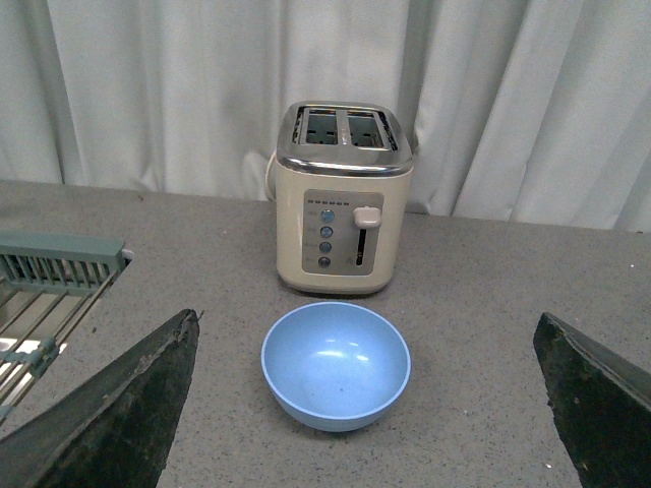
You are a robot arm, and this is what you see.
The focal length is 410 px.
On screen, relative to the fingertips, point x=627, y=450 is lower.
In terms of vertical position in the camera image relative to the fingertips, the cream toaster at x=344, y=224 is further up.
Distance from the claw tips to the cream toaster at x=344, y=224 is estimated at 35.0 cm.
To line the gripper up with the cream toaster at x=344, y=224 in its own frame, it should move 1.1 cm to the right and 13.3 cm down.
